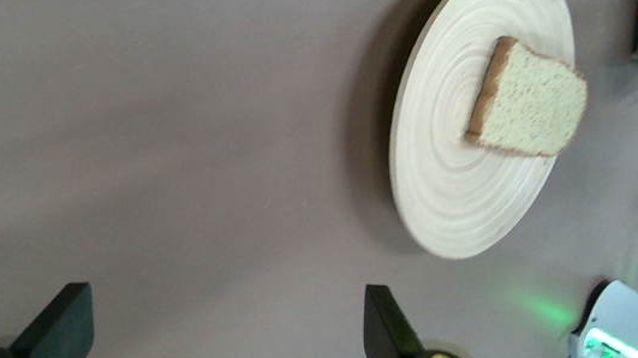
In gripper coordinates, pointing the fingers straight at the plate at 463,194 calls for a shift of 9.2 inches right and 1.2 inches down.
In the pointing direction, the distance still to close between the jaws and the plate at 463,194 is 13.4 inches.
